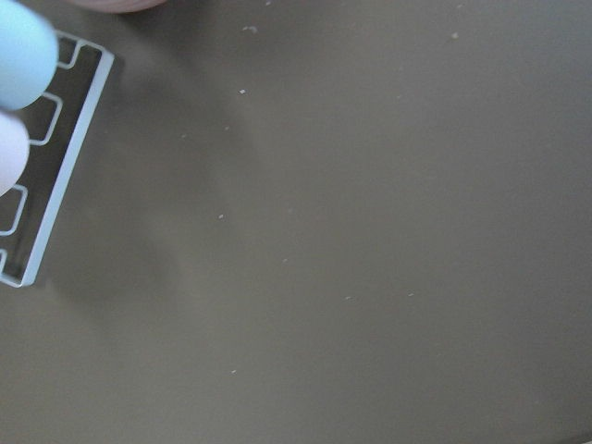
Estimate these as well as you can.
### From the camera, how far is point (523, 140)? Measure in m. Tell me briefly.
Roughly 0.337 meters.

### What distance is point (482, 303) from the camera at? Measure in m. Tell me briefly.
0.340 meters.

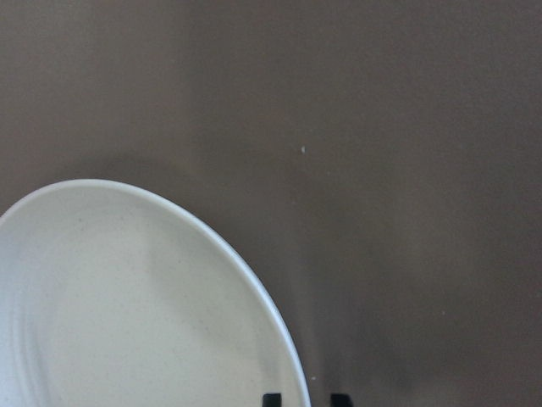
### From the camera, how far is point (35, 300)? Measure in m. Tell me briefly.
Roughly 0.219 meters.

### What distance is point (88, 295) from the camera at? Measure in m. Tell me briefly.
0.206 meters.

